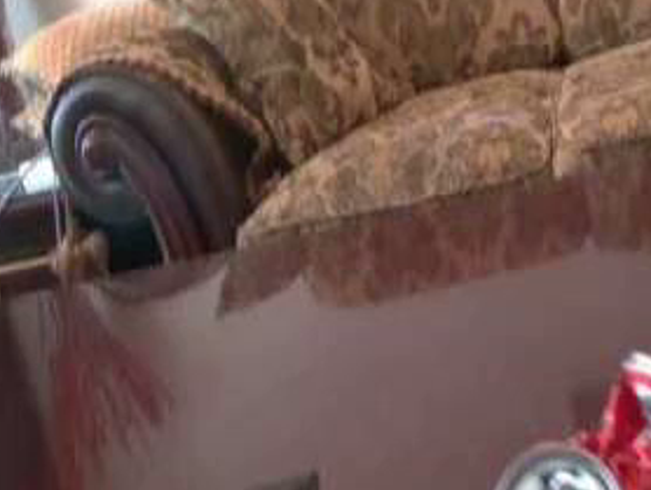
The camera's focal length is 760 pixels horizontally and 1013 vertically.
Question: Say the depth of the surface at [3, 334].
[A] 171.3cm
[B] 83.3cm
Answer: B

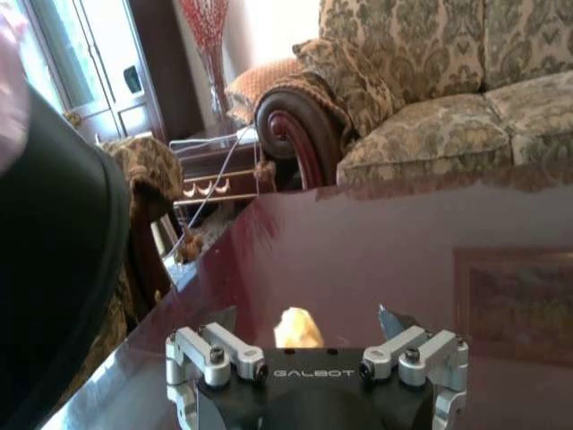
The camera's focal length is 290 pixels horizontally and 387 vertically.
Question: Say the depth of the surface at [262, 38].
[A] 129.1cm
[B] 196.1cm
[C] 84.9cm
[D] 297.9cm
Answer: B

